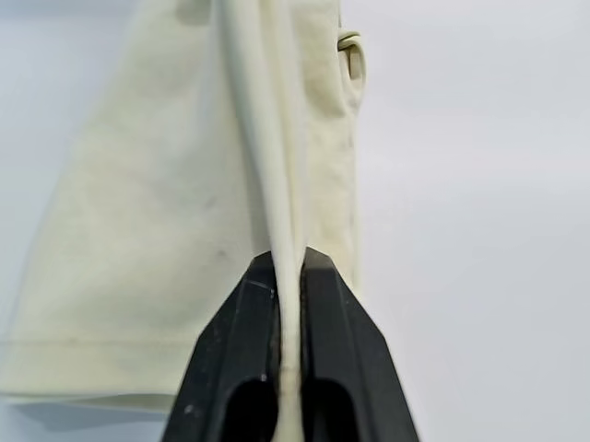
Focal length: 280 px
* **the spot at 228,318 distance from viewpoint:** 61 millimeters.
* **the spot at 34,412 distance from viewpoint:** 101 millimeters.
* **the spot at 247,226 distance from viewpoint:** 114 millimeters.
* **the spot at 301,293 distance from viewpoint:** 68 millimeters.
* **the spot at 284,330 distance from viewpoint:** 64 millimeters.
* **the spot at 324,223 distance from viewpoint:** 123 millimeters.
